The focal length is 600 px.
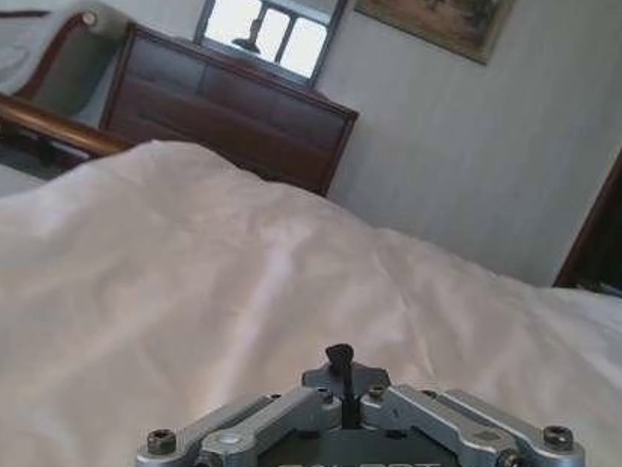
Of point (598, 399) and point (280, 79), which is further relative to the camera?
point (280, 79)

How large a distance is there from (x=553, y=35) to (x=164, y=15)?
2163 mm

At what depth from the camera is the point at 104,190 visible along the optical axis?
70.2 cm

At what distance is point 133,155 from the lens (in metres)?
1.03

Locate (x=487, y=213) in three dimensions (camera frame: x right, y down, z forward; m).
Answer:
(1.055, -0.121, 3.566)

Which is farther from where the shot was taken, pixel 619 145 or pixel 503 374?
pixel 619 145

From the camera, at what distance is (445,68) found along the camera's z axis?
337.1 centimetres

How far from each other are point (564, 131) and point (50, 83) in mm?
2771

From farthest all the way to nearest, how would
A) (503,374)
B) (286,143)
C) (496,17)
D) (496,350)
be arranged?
1. (496,17)
2. (286,143)
3. (496,350)
4. (503,374)

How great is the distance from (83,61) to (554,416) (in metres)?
2.71

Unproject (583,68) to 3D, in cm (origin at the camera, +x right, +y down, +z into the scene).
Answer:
(155.9, -94.3, 340.4)

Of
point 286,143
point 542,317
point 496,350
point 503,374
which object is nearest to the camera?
point 503,374

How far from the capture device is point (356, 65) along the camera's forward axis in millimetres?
3345

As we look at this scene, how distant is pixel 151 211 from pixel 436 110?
9.563 ft

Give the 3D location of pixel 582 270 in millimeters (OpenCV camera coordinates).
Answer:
(1605, 219, 3512)

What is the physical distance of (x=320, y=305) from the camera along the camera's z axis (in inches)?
26.28

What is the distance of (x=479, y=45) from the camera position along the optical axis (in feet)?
10.96

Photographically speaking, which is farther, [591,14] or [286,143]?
[591,14]

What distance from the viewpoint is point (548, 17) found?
333.3 cm

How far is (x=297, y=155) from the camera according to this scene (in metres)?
2.94

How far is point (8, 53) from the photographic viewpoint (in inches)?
105.70

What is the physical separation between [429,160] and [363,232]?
7.815 feet

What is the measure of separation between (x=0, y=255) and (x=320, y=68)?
3.04 meters
